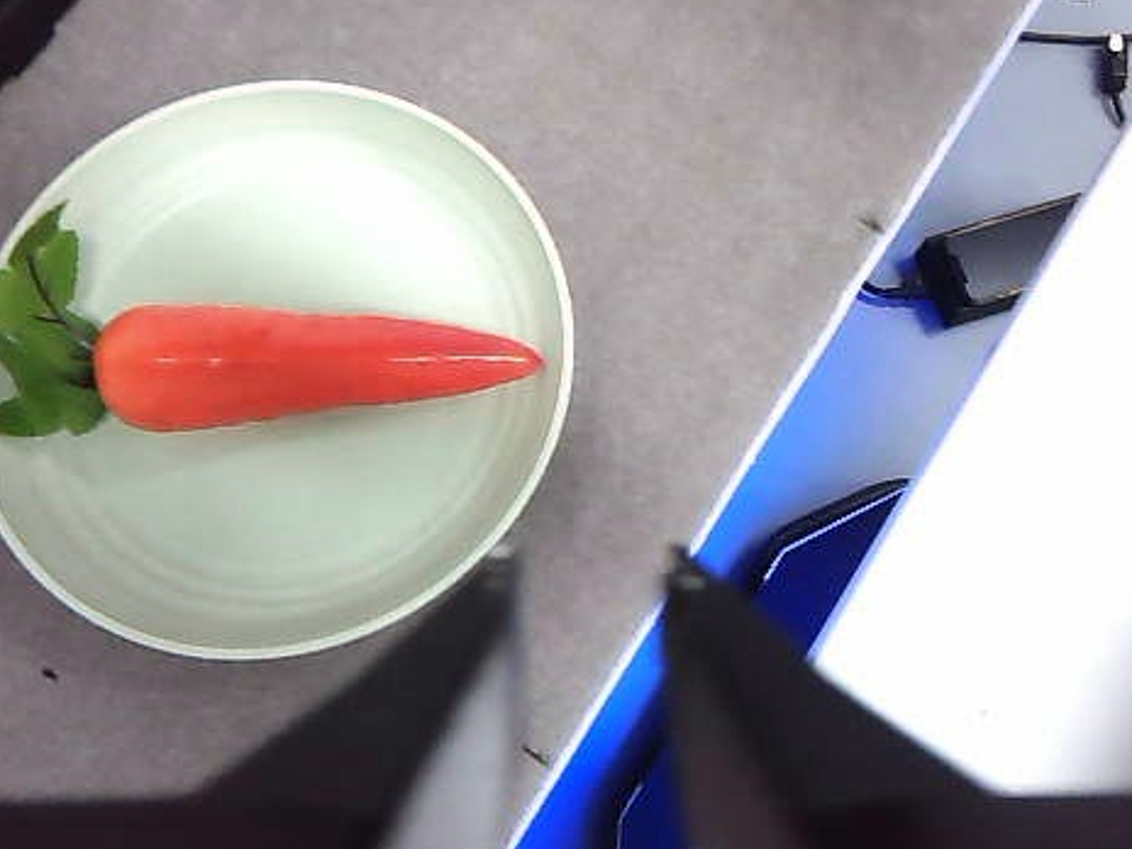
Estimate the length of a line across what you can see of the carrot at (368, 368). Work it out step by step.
Real size ~ 13.7 cm
Edge pixels: (96, 368), (537, 368)
Size in the image = 537 - 96 = 441 px
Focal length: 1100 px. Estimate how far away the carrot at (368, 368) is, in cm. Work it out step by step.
Depth = focal length * real size / size in the image = 1100 * 13.7 / 441 = 34.2 cm
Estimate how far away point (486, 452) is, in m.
0.37
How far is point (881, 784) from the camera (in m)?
0.08
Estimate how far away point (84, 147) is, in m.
0.41
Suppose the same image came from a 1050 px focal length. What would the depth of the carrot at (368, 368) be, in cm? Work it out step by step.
Depth = focal length * real size / size in the image = 1050 * 13.7 / 441 = 32.6 cm
